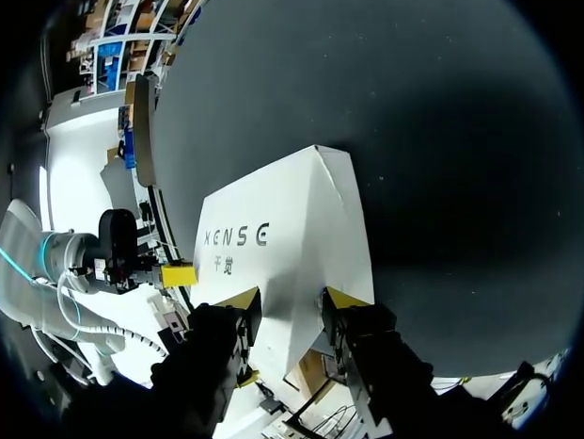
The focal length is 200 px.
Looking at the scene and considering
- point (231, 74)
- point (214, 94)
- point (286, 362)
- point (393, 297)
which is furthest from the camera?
point (214, 94)

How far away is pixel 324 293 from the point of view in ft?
0.34

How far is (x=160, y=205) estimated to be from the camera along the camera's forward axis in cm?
114.0

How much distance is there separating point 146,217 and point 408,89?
1.50 m

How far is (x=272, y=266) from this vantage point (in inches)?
4.41

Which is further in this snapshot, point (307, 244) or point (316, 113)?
point (316, 113)

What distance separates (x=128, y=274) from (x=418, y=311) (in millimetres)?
338

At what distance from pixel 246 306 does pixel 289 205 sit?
0.194ft

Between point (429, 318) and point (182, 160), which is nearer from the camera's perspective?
point (429, 318)

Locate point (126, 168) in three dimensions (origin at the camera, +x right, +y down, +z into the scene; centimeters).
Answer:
(-189.9, -58.9, 162.4)

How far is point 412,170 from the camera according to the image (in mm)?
112

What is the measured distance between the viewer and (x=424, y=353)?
0.413ft

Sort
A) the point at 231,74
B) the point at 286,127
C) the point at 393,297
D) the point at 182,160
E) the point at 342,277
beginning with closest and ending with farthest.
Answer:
the point at 342,277
the point at 393,297
the point at 286,127
the point at 231,74
the point at 182,160

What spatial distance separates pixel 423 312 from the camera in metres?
0.12

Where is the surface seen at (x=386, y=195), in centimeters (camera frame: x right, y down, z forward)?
(6.7, -1.7, 13.0)

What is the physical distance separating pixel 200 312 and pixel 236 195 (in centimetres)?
11.9

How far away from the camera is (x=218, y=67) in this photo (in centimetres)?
22.1

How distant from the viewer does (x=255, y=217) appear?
14.4 cm

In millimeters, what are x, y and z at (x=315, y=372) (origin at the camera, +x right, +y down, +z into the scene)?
(156, 1032, 1040)

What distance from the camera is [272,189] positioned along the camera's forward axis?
0.12 meters

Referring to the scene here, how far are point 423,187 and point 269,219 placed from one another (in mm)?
103

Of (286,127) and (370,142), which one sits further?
(286,127)

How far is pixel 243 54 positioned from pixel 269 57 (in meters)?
0.06
